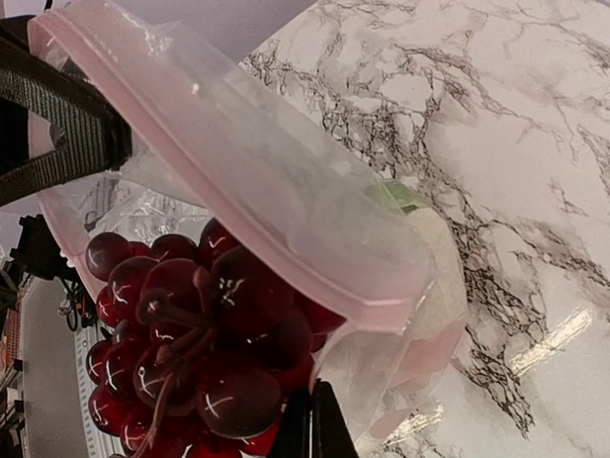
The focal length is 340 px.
(1) Roughly how far is point (514, 300) from the grapes located at (197, 333) in the actual scene? No need to be exact.
Solution: 19 centimetres
(2) How far away from the viewer does point (378, 108) sit? No need to be exact.
Solution: 30 centimetres
(3) Measure point (563, 57) to point (452, 371), straight line. No need to be exact.
Solution: 28 centimetres
(4) Depth to the grapes located at (197, 333), please. No need to be exact.
Solution: 8 centimetres
(5) Distance of point (128, 376) from the lens? No need to be exact.
Solution: 9 centimetres
(6) Tell me which of point (514, 300) and point (494, 90) is more distant from the lens.
Solution: point (494, 90)
(7) Depth of point (563, 57) from the viewer? No need to be exact.
Solution: 21 centimetres
